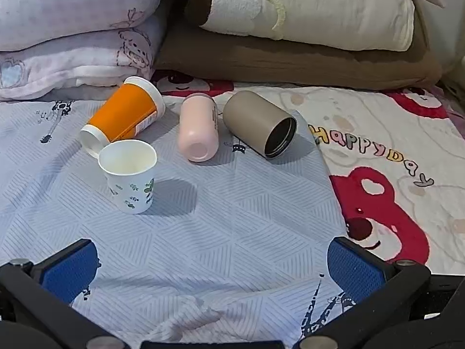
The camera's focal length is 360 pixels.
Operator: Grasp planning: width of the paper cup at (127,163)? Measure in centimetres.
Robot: 6.1
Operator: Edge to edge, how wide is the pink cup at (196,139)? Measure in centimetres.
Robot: 5.7
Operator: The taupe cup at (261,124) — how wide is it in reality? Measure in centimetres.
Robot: 7.3
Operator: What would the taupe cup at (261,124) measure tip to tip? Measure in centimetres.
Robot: 11.7
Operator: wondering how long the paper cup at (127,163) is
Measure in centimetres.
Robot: 9.3
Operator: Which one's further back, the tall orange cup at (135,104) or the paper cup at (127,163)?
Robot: tall orange cup
